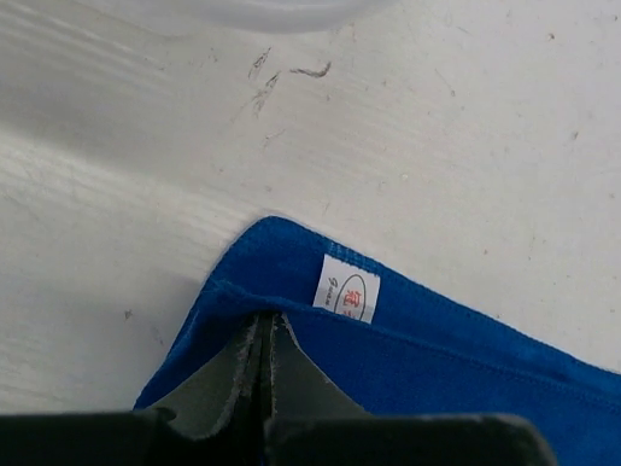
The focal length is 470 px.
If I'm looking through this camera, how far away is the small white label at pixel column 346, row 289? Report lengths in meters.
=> 0.175
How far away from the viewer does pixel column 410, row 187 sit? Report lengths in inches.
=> 7.4
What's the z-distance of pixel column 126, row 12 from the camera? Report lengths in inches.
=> 6.1
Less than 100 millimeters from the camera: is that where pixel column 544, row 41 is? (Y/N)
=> N
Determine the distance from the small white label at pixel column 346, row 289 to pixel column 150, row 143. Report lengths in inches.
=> 3.4
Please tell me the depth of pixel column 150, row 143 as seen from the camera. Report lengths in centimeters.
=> 15.8
